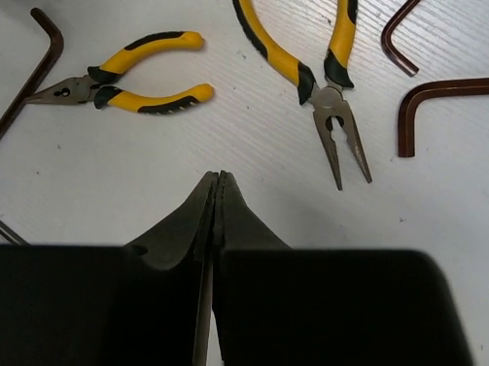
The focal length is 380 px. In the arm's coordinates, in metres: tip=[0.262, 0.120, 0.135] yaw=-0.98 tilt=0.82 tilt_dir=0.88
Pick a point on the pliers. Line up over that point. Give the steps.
Pliers: at (327, 99)
Going straight down, the gripper lands at: (278, 144)
Gap right in the image ≈ 0.033 m
Gap up in the image ≈ 0.032 m
Image right, in the arm's axes = (cos(yaw), sin(yaw)) = (cos(-0.98), sin(-0.98)) = (0.557, -0.830)
Image up, in the arm's axes = (-sin(yaw), cos(yaw)) = (0.830, 0.557)
Move = gap right × image right + gap up × image up = 0.033 × (0.557, -0.830) + 0.032 × (0.830, 0.557) = (0.045, -0.010) m
Goal = tip + move = (0.262, 0.120) + (0.045, -0.010) = (0.307, 0.110) m
Distance to move = √(0.045² + (-0.010)²) = 0.046 m
Lined up to begin with (within 0.02 m)? 0.046 ≥ 0.02, so no
